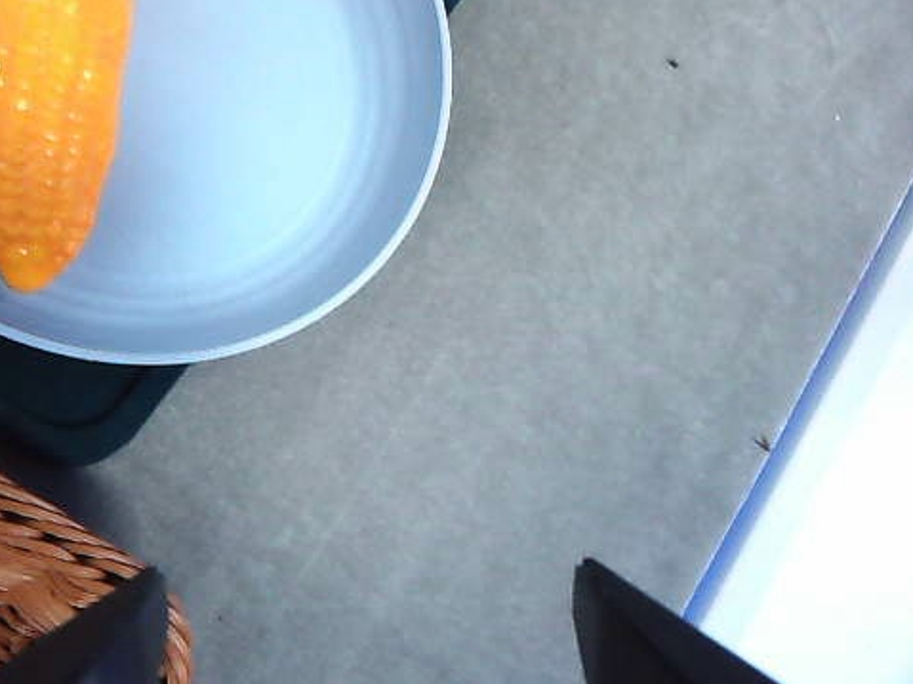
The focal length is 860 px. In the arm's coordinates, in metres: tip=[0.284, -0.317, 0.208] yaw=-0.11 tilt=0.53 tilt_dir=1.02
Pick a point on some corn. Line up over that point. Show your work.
Corn: pixel (42, 44)
Going straight down, the gripper lands at: (248, 525)
Gap right in the picture ≈ -0.066 m
Gap up in the picture ≈ 0.143 m
Picture right, in the arm's axes = (cos(yaw), sin(yaw)) = (cos(-0.11), sin(-0.11)) = (0.994, -0.110)
Picture up, in the arm's axes = (-sin(yaw), cos(yaw)) = (0.110, 0.994)
Move = gap right · picture right + gap up · picture up = -0.066 · (0.994, -0.110) + 0.143 · (0.110, 0.994) = (-0.050, 0.149) m
New position = tip + move = (0.284, -0.317) + (-0.050, 0.149) = (0.234, -0.168) m
Distance to move = √((-0.050)² + 0.149²) = 0.157 m
Lined up already (within 0.02 m)? 0.157 ≥ 0.02, so no
